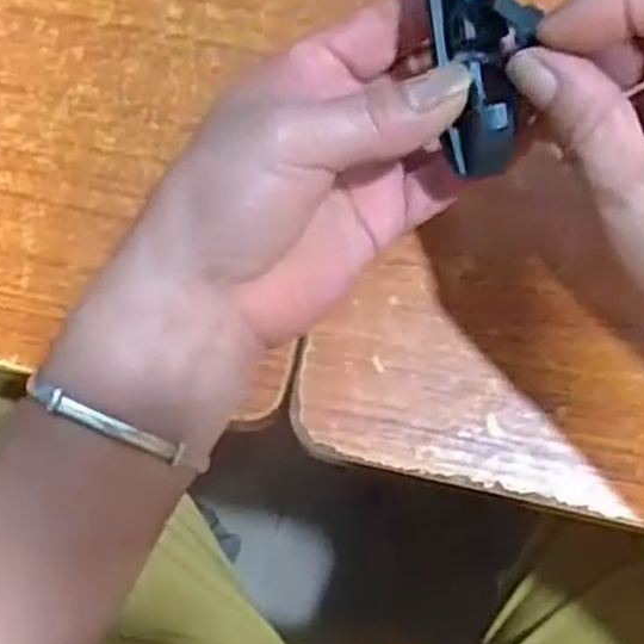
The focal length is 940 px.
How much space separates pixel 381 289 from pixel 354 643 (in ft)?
2.108

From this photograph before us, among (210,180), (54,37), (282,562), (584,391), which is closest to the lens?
(210,180)

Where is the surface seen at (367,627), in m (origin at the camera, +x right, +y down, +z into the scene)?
(0.047, 0.312, 0.935)

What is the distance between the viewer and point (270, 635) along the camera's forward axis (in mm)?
509

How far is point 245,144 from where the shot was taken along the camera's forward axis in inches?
11.32

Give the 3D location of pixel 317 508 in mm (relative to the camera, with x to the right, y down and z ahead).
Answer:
(-4, 191, 945)

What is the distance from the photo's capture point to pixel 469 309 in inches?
15.29

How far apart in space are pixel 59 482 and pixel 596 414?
21.2 centimetres

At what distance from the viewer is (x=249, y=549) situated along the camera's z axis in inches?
36.73

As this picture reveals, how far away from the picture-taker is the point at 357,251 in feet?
1.081

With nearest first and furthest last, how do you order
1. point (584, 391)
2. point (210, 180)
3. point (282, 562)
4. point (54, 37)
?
point (210, 180) → point (584, 391) → point (54, 37) → point (282, 562)

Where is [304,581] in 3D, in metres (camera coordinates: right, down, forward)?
(-0.018, 0.265, 0.939)

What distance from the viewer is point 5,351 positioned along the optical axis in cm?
38.5

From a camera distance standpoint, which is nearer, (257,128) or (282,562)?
(257,128)

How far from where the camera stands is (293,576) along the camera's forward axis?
93.8cm

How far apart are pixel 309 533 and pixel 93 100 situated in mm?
623

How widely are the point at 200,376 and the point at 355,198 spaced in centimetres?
8.4

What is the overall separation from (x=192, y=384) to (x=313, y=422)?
0.278ft

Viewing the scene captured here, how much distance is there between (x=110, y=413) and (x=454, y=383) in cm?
14.7

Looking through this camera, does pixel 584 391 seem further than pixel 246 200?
Yes

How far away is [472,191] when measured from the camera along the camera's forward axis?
0.396 meters

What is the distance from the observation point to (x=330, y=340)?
38.1cm

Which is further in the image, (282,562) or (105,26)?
(282,562)
